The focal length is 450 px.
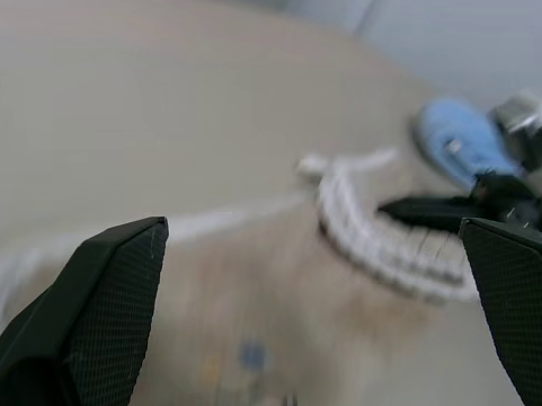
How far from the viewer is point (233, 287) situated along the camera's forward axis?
0.663 feet

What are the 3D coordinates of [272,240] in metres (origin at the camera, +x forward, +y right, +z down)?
(0.240, 0.001, 0.020)

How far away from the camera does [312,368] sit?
18.0 cm

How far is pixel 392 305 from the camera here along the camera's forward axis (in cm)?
23.1

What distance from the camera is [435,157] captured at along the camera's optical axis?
0.463 meters

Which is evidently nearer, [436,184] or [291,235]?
[291,235]

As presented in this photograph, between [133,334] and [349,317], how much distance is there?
5.82 inches

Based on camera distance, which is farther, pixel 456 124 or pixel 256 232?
pixel 456 124

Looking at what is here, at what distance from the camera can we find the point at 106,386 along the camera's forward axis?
0.070m

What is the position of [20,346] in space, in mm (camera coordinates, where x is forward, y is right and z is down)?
(58, -33, 19)

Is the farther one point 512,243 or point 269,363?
point 269,363

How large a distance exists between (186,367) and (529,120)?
219mm

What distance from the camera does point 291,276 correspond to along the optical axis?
220 millimetres

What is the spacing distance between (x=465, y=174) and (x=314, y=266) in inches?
11.36

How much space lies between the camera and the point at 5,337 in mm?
62

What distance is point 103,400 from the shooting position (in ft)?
0.225

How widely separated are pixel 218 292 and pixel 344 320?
61mm

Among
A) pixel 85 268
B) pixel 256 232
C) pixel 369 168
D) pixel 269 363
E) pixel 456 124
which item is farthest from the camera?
pixel 456 124

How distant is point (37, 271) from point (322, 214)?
6.22 inches

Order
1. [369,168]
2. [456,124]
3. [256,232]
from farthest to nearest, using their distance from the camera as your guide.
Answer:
[456,124] → [369,168] → [256,232]

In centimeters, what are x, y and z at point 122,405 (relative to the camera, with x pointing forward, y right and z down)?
(7.6, -2.6, 3.5)

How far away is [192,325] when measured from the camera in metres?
0.176

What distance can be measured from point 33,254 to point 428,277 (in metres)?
0.196
